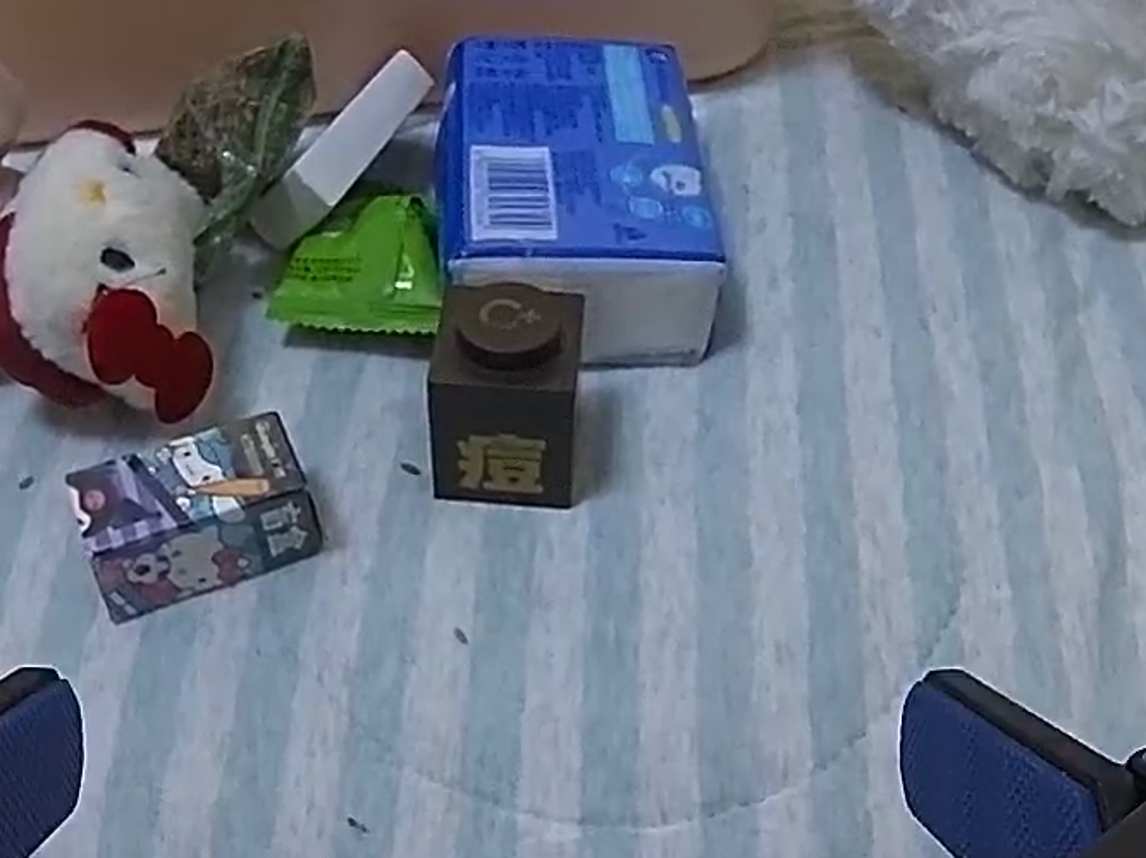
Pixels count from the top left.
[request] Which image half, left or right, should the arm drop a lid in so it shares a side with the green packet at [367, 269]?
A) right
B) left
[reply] B) left
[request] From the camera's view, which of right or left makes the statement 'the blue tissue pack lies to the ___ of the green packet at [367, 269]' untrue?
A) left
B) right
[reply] A) left
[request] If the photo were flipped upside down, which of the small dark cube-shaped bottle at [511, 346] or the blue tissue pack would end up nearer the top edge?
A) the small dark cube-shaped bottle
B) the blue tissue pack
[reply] A) the small dark cube-shaped bottle
